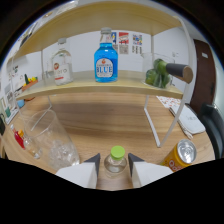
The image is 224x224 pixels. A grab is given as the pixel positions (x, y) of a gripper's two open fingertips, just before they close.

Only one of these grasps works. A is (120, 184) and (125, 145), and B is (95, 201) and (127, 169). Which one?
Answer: A

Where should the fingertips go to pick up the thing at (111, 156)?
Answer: [[113, 145], [114, 181]]

